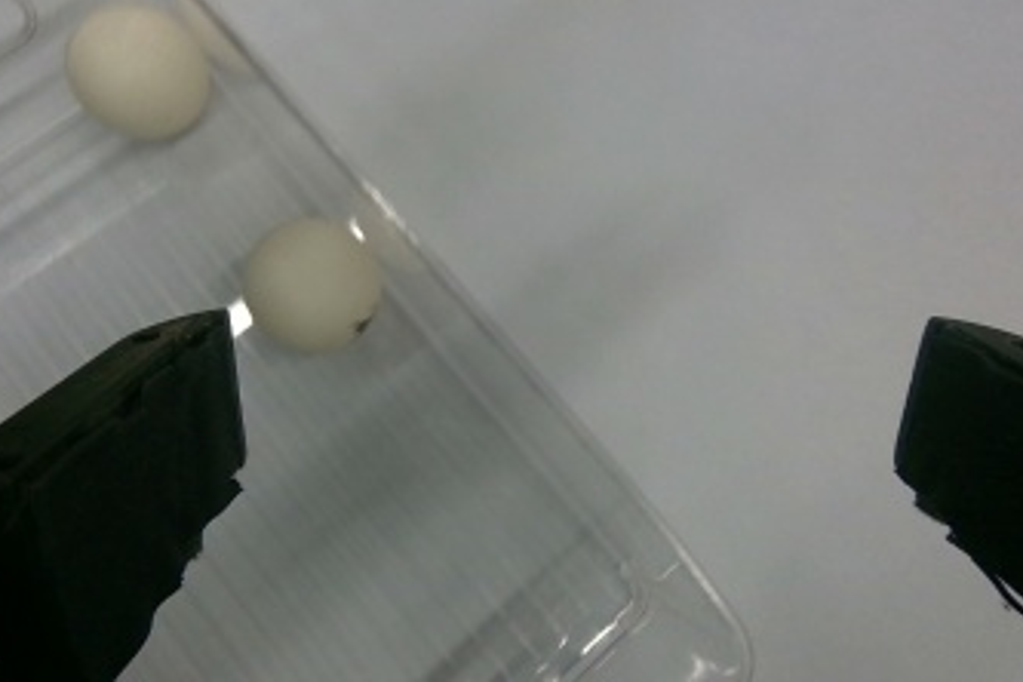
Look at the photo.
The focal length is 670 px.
Question: After the wrist spins the camera 180 degrees about its viewing axis, where does the white table tennis ball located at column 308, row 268 appear, right or left?
Answer: right

Question: Which thirds line could the white table tennis ball reach without crossing the centre of the frame: right or left?
Answer: left

